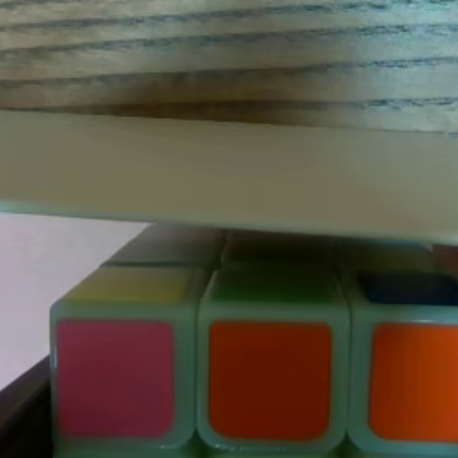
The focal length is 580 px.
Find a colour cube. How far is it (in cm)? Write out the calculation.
Pixel: (273, 336)
Edges: (198, 357), (346, 360)
Size in the image = √((346 − 198)² + (360 − 357)²) = 148 px
True size ≈ 1.8 cm
Distance = focal length × true size / size in the image = 580 × 1.8 / 148 = 7.1 cm
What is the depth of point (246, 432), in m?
0.069
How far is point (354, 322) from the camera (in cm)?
6.8
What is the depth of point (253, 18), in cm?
15.2
